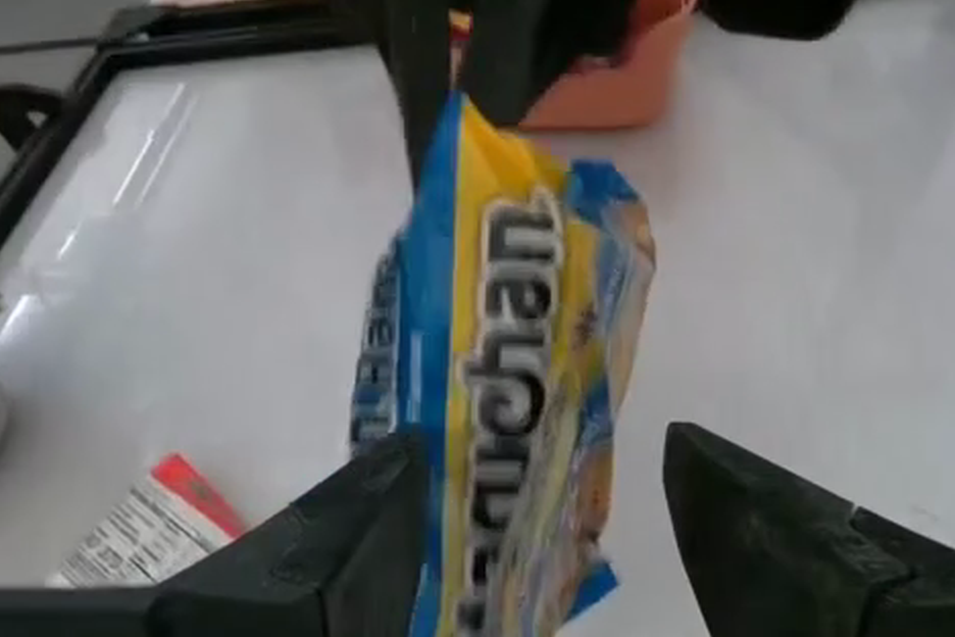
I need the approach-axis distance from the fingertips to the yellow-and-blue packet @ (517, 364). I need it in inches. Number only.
0.2
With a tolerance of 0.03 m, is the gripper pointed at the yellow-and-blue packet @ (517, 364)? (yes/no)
yes
